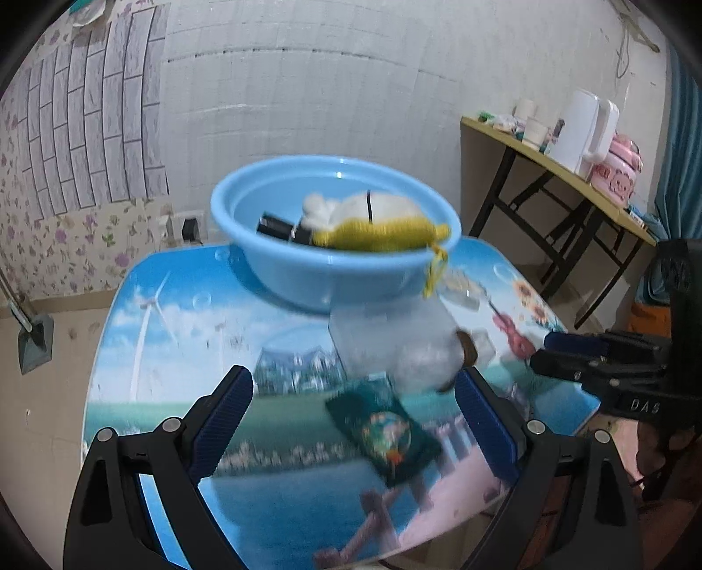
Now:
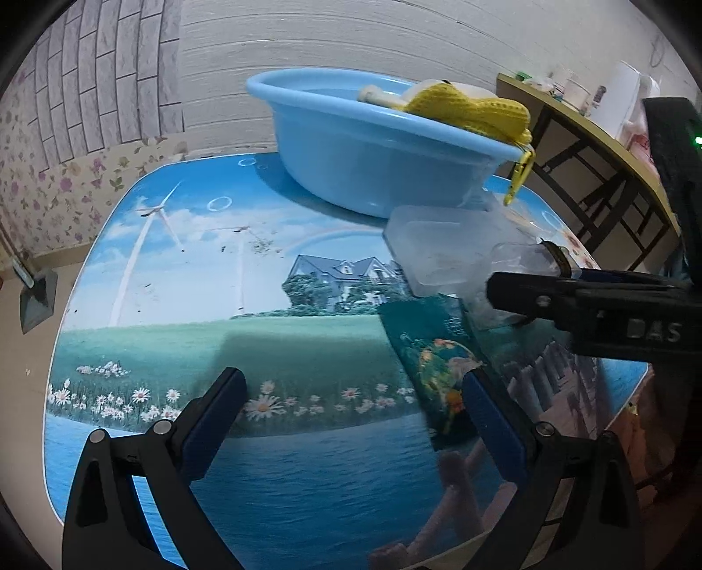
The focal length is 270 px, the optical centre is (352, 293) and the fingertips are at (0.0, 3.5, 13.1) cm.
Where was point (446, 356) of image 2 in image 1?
[381, 423]
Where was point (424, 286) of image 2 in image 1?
[355, 372]
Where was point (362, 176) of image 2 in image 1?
[307, 286]
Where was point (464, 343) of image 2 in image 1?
[393, 411]
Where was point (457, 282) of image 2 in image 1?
[382, 367]
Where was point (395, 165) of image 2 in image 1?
[329, 281]
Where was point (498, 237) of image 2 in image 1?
[420, 327]
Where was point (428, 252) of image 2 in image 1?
[356, 349]
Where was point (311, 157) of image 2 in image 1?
[266, 271]
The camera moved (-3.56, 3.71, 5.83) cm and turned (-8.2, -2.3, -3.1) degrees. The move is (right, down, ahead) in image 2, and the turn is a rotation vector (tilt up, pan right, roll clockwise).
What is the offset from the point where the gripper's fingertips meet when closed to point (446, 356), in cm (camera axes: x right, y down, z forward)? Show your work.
Same point in image 1: (381, 423)
Lens distortion: too large to triangulate
Depth ≈ 13.2 cm
Right of the camera ≈ 4.9 cm
Down from the camera ≈ 3.3 cm
Offset = (right, down, depth) - fingertips = (4.9, 3.3, 13.2) - (0.0, 3.5, 13.1) = (4.9, -0.2, 0.1) cm
If I closed now, would that point be between the fingertips? maybe
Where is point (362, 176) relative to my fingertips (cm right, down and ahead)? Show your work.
Same point in image 1: (307, 286)
Lens distortion: too large to triangulate
Depth ≈ 16.3 cm
Right of the camera ≈ 0.6 cm
Down from the camera ≈ -7.6 cm
Offset = (right, down, depth) - fingertips = (0.6, -7.6, 16.3) - (0.0, 3.5, 13.1) = (0.6, -11.1, 3.2) cm
If I closed now, would that point be between the fingertips? no
